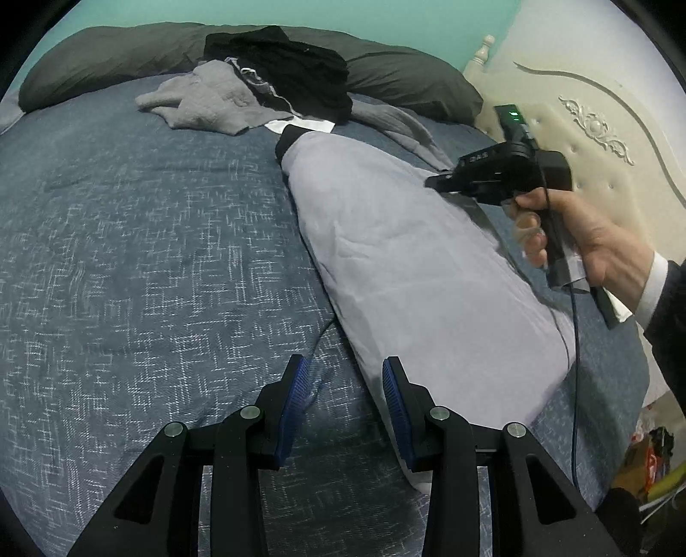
[INFO] straight-line distance the lavender garment at (412, 266) to the dark pillow at (407, 86): 81.6 centimeters.
[INFO] straight-line distance the grey garment at (206, 103) to the spot at pixel (135, 318): 30.6 centimeters.
[INFO] straight-line distance the spot at pixel (188, 378) to the blue-grey bed cover at (150, 257): 9.1 centimeters.
[INFO] straight-line distance the spot at pixel (316, 83) to the spot at pixel (392, 316): 42.8 centimeters.
[INFO] straight-line distance the spot at pixel (392, 453) to the spot at pixel (361, 136): 47.7 centimeters.
[INFO] d_depth(the dark pillow at (407, 86), the blue-grey bed cover at (150, 257)): 49.6 centimeters.
